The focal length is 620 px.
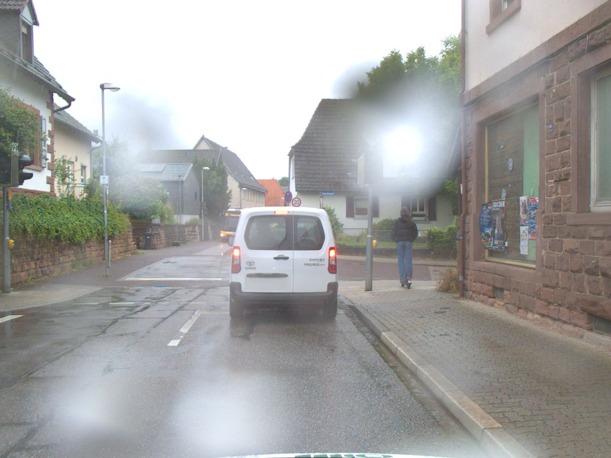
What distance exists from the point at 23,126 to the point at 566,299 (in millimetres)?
10639

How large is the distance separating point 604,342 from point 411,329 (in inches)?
97.0

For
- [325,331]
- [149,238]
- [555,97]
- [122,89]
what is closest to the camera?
[555,97]

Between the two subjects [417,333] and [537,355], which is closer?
[537,355]

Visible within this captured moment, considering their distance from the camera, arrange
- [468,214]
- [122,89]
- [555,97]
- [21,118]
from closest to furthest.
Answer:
1. [555,97]
2. [468,214]
3. [21,118]
4. [122,89]

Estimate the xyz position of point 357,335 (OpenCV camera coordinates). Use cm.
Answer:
(75, 145, 878)

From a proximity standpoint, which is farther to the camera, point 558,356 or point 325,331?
point 325,331

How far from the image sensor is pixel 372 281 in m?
17.3

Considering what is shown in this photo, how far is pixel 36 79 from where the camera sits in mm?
20773

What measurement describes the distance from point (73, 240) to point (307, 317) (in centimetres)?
1232

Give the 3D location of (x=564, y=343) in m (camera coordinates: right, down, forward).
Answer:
(3.02, 1.27, 7.15)

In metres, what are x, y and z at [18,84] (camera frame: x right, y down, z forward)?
(-9.59, -4.60, 20.72)

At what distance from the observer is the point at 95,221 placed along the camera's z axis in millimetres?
21787

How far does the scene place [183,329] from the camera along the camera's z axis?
9053 millimetres

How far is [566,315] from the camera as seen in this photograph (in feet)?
25.9

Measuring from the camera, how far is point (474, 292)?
11.4 metres

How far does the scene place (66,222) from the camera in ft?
61.5

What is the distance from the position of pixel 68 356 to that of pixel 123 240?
65.9 feet

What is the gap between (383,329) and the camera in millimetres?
8690

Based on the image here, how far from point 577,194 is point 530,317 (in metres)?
2.04

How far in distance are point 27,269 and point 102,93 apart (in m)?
9.19

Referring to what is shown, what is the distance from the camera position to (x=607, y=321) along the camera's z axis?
23.5 feet
